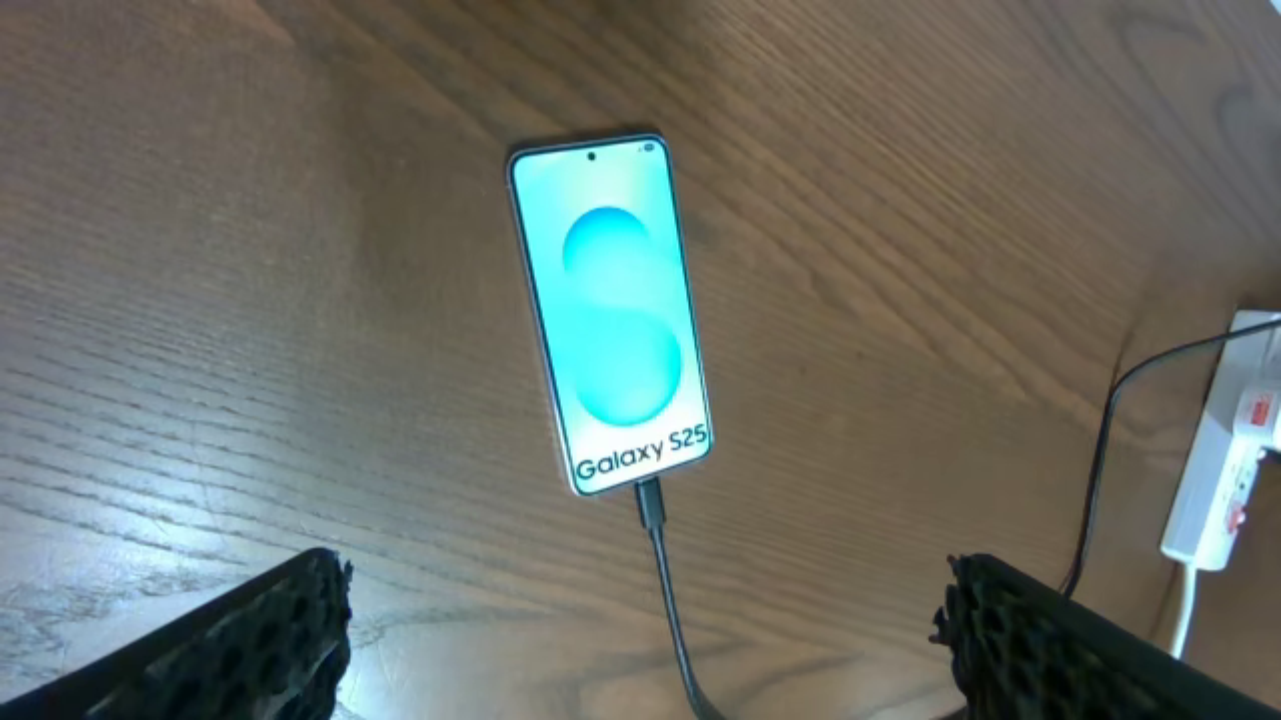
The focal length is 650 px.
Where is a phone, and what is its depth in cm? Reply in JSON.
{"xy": [593, 193], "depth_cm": 26.4}
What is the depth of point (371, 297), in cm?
24.1
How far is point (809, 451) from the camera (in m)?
0.34
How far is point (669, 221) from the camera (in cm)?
28.0
